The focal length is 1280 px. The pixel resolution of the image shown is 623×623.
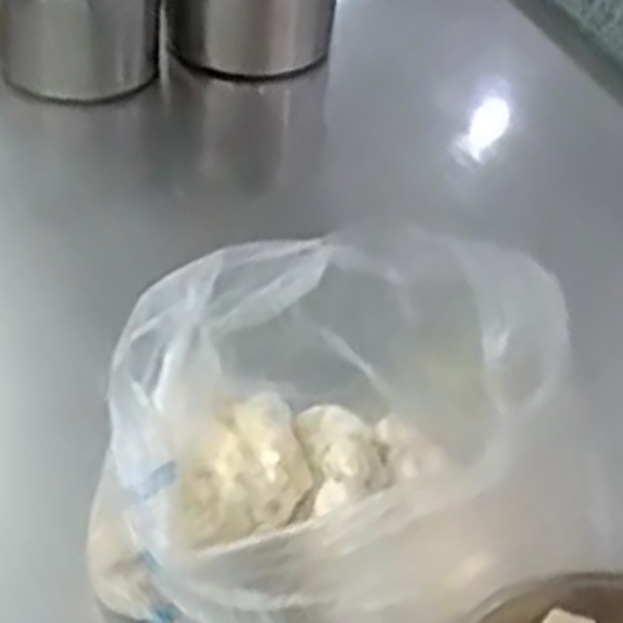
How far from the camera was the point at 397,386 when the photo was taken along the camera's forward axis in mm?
724

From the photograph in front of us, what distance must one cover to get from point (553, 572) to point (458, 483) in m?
0.10

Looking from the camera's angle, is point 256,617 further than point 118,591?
No

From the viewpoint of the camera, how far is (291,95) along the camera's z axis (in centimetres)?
122.9

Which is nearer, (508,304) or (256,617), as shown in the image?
(256,617)

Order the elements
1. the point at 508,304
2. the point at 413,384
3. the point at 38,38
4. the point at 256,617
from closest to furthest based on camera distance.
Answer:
1. the point at 256,617
2. the point at 508,304
3. the point at 413,384
4. the point at 38,38

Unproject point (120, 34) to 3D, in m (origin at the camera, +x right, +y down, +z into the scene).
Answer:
(-0.170, -0.247, 1.140)

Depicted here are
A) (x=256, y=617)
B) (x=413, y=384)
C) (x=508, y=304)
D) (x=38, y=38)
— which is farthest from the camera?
(x=38, y=38)

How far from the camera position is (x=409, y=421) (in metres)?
0.72

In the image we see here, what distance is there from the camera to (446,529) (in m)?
0.56

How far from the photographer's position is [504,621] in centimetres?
62.2

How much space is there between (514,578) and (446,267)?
0.18 m

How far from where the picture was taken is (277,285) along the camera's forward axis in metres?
0.71

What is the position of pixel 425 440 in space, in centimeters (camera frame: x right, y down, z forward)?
(6.4, 7.3, 72.2)

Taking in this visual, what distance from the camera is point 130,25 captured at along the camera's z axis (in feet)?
3.75

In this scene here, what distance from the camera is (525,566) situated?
61.9 cm

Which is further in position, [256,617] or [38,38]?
[38,38]

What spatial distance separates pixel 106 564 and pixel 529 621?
233 mm

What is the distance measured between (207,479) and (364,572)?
118mm

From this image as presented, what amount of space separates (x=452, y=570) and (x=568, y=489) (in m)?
0.09

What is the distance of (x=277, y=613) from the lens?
58.1 cm

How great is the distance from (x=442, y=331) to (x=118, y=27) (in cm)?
54.7

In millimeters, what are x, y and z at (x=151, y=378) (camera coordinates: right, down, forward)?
(-85, 35, 674)
